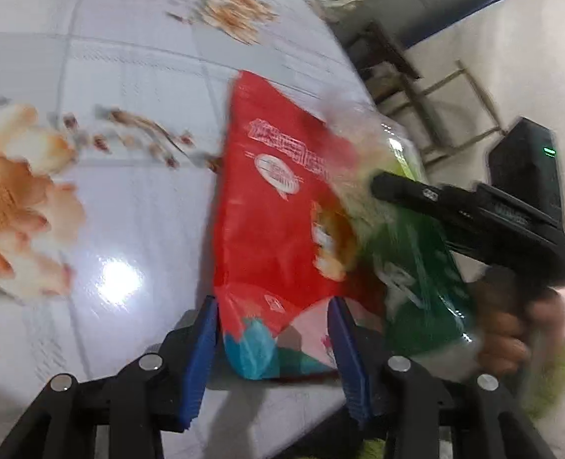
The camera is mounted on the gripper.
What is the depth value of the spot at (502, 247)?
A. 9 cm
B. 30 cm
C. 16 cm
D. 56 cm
C. 16 cm

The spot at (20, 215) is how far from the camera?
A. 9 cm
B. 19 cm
A. 9 cm

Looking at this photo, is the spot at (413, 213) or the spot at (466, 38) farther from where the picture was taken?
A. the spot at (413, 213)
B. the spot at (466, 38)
B. the spot at (466, 38)

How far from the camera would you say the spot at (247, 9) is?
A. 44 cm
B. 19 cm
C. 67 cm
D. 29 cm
D. 29 cm

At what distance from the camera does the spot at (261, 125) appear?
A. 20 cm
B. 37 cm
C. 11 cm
A. 20 cm

